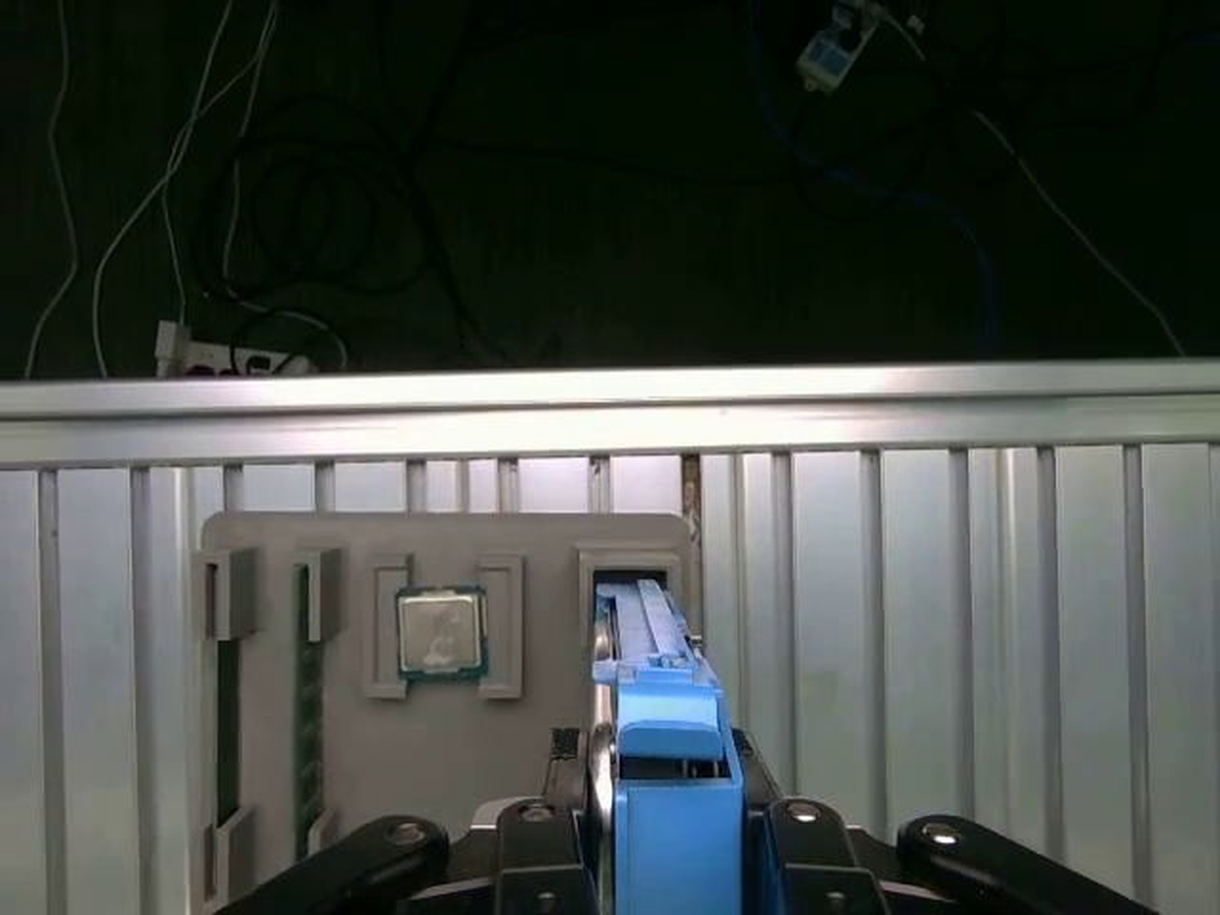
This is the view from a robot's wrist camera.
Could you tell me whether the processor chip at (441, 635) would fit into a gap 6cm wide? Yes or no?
Yes.
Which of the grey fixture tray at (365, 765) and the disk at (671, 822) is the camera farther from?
The grey fixture tray.
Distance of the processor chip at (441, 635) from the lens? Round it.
31cm.
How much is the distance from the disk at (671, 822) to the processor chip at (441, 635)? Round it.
20cm.
